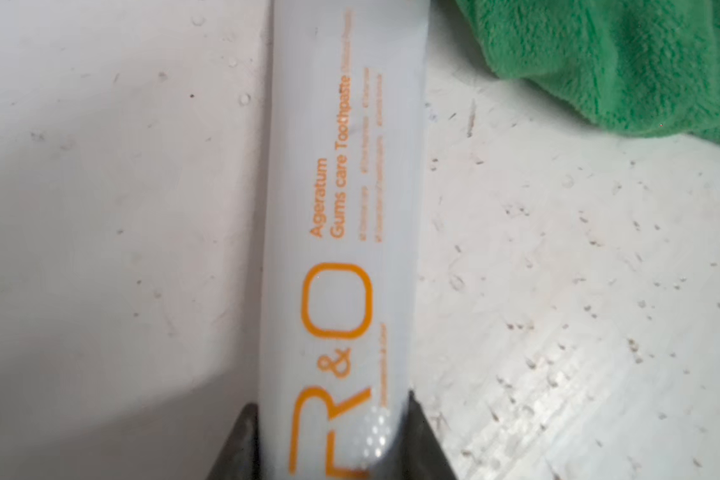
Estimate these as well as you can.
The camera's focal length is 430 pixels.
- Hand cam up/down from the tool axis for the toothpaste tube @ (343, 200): Up
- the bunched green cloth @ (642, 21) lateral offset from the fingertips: Right: 8.1 cm
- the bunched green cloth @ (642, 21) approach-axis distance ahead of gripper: 5.2 cm
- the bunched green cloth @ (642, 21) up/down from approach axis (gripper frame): Up: 7.2 cm
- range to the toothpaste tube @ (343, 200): 10.3 cm
